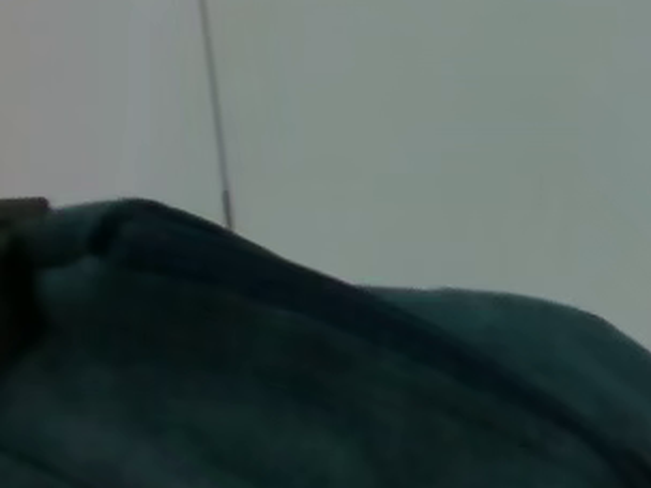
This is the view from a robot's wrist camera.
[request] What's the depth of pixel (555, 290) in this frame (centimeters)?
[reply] 51.5 cm.
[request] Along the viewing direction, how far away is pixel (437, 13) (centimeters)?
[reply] 52.7 cm.
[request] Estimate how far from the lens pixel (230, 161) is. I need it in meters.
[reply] 0.657 m.
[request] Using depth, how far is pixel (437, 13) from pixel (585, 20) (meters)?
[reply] 0.076 m.
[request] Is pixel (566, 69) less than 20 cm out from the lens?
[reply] No.
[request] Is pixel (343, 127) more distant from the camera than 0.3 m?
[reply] Yes.
